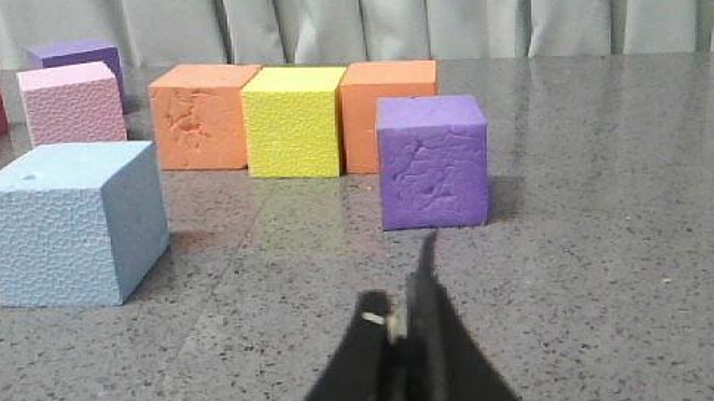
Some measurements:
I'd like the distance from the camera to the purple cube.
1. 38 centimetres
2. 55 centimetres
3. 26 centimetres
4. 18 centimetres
1.

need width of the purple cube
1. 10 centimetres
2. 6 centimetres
2.

